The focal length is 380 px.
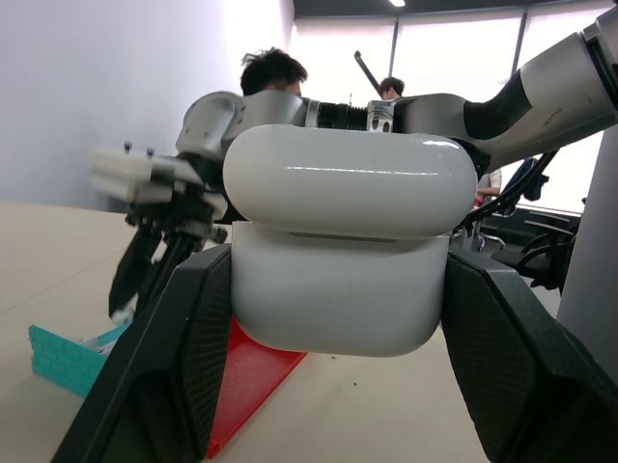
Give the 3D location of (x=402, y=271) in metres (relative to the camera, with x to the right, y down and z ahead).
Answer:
(0.021, 0.008, 0.084)

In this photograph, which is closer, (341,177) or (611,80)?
(341,177)

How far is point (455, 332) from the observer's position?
0.085m

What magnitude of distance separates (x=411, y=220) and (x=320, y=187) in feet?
0.064

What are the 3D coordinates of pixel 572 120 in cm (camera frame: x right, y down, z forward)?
(17.7, -7.7, 25.3)

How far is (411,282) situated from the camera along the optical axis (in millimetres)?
84

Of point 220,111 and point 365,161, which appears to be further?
point 220,111

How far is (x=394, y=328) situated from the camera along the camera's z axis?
0.279 feet

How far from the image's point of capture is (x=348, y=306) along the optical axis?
0.280 feet

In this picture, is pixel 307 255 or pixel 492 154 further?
pixel 492 154

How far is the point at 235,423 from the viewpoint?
239 millimetres

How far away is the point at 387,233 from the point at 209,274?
38mm

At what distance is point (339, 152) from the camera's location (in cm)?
7.8

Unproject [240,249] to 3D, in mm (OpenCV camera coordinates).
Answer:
(-16, 4, 88)

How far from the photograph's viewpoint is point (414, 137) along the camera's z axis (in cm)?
8.3

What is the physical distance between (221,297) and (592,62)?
0.905 ft

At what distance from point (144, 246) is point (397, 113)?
0.224m

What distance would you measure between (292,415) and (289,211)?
0.715 feet

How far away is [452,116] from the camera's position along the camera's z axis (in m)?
0.291

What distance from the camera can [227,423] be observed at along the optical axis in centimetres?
23.8
